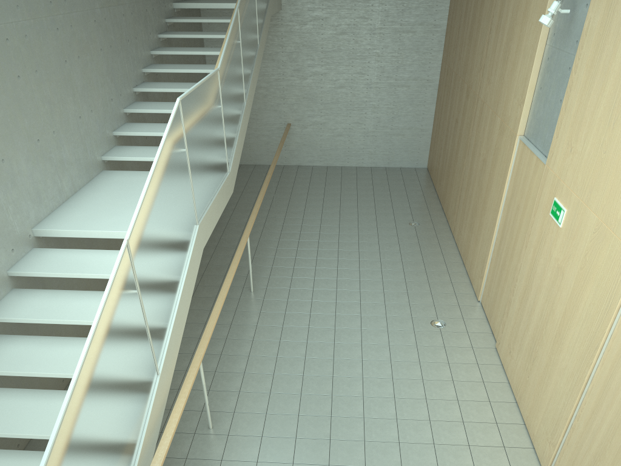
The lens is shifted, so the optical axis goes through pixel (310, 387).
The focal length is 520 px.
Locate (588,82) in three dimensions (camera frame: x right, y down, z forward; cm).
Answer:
(214, -234, 397)

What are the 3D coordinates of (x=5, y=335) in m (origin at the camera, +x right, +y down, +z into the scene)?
(-2.49, -0.42, 4.20)

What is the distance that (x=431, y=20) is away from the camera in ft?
31.9

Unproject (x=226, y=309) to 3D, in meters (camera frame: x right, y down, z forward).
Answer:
(-1.09, -1.02, 6.70)

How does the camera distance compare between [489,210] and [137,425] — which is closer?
[137,425]

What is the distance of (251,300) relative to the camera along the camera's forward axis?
6881 millimetres

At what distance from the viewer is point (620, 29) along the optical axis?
11.6ft

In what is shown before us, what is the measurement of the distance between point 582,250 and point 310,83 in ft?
28.2

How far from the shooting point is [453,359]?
584 cm

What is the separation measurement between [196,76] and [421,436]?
28.2ft

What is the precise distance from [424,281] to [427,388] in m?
2.43

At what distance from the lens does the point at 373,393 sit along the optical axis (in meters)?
5.38

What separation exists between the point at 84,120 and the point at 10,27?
4.29 feet

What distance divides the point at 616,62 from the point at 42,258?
477cm

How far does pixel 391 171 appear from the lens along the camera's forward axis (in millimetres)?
11210

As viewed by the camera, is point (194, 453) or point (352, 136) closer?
point (194, 453)

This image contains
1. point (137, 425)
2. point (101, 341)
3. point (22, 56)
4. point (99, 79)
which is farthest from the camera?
point (99, 79)

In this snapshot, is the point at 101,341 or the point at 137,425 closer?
the point at 101,341

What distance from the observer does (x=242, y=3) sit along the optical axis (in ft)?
20.6

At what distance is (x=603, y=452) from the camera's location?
11.8ft

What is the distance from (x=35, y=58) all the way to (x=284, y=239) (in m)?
4.29

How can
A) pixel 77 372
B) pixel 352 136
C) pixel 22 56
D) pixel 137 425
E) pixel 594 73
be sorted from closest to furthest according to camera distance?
1. pixel 77 372
2. pixel 137 425
3. pixel 594 73
4. pixel 22 56
5. pixel 352 136

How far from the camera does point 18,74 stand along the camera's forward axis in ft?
14.6
